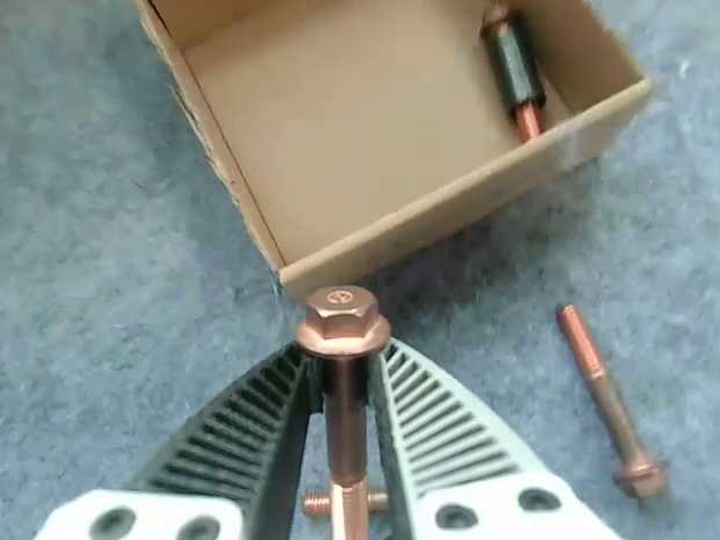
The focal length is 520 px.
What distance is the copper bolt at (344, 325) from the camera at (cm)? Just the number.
11.4
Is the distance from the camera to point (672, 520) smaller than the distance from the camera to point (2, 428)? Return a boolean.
true
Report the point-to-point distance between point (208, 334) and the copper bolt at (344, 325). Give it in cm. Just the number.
12.9
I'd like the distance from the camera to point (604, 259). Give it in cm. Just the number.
21.8
